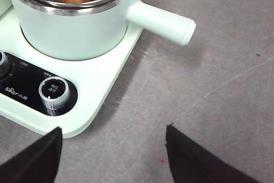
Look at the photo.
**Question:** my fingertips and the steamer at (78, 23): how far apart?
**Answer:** Around 6.6 inches to the steamer at (78, 23).

